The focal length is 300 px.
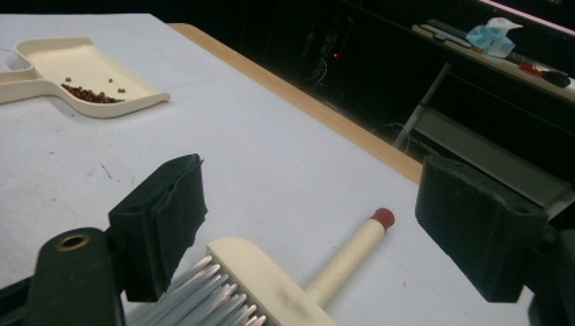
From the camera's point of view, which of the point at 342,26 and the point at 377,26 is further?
the point at 342,26

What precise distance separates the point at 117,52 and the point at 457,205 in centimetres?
51.3

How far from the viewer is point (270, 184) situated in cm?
32.1

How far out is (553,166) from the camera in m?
1.339

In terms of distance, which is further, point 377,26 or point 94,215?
point 377,26

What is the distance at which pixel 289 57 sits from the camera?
5.004 feet

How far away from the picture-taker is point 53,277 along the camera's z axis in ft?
0.171

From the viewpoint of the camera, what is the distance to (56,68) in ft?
1.219

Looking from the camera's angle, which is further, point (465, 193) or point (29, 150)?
point (29, 150)

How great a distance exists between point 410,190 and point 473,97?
1.339 m

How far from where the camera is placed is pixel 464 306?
0.876 ft

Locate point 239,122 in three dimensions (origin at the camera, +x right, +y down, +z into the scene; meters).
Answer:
(-0.064, -0.053, 0.395)

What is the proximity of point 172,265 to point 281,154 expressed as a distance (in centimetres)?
29.5

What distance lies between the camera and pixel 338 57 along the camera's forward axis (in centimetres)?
198.8

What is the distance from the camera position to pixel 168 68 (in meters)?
0.456

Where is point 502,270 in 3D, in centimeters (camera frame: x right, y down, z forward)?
(4.9, 2.5, 6.7)

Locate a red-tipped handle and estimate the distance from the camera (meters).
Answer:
[351,251], 0.254 meters

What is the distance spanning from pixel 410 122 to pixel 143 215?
169.6 centimetres
